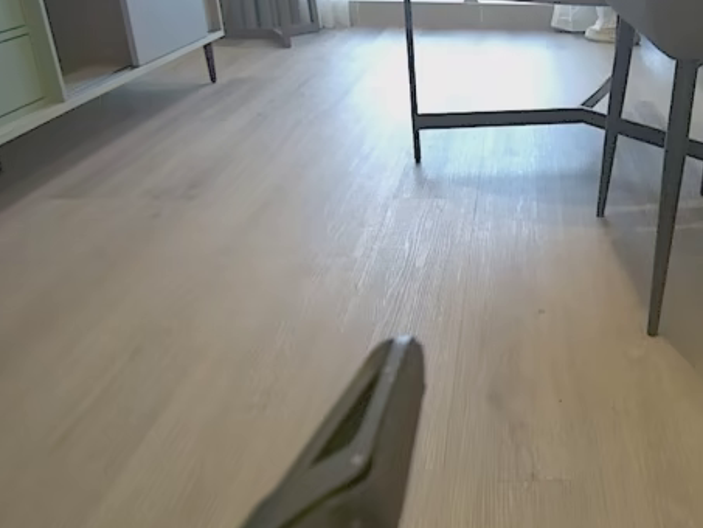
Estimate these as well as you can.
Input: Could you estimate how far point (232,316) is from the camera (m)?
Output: ~1.34 metres.
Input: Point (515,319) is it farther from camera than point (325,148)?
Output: No.
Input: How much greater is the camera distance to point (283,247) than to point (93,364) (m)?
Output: ~0.30 metres.
